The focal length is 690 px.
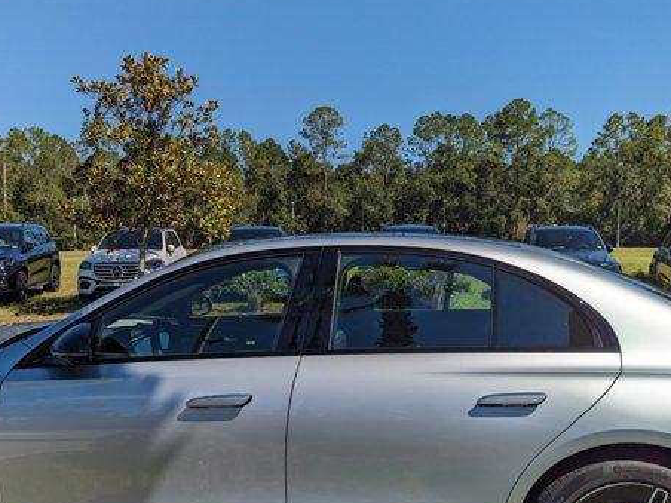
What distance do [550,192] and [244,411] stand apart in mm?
71707

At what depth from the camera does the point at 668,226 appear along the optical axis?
2712 inches

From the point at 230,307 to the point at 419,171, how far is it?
2936 inches

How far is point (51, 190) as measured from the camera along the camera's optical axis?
71.4 meters

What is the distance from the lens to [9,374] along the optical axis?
2.84 m

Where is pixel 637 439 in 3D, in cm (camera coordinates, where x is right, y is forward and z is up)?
(112, 261, -70)

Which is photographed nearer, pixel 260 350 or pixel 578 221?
pixel 260 350

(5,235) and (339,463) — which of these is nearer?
(339,463)

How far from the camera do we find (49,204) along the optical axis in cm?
6702

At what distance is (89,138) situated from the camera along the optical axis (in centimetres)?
1316

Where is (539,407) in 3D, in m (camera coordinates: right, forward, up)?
(0.76, 2.63, -0.59)

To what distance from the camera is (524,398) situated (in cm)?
264

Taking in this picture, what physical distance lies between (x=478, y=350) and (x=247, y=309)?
1096 mm

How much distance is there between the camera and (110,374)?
9.14 ft

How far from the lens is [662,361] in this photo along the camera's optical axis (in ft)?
8.84

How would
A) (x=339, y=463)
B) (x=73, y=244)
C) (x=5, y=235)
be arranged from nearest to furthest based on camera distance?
(x=339, y=463) < (x=5, y=235) < (x=73, y=244)

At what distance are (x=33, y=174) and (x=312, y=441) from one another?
76.7 meters

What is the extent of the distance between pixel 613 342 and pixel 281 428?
4.35ft

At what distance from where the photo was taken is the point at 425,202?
73627mm

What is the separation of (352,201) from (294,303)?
240ft

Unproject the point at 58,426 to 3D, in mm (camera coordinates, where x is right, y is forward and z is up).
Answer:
(-1120, 2716, -708)

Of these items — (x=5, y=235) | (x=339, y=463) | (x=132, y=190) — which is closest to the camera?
(x=339, y=463)
